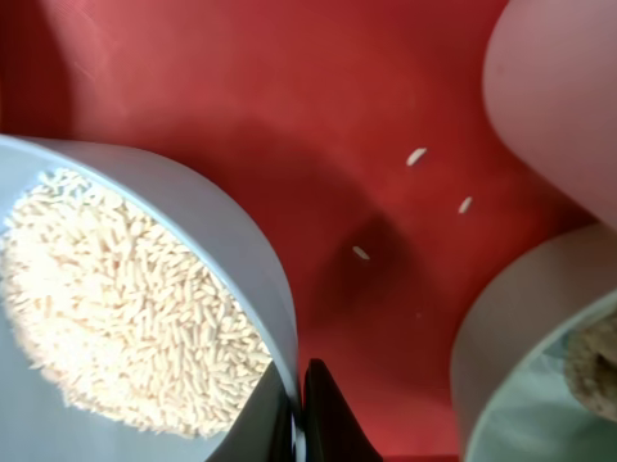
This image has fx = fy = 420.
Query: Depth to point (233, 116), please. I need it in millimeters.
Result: 119 millimeters.
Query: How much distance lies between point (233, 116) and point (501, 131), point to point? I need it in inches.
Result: 2.9 inches.
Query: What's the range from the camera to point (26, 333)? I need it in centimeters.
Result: 12.7 centimeters.
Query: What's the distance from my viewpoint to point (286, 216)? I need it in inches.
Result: 5.1 inches.
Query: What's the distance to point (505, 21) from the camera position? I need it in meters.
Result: 0.103 meters.
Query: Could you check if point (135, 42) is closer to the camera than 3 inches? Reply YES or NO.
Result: NO.
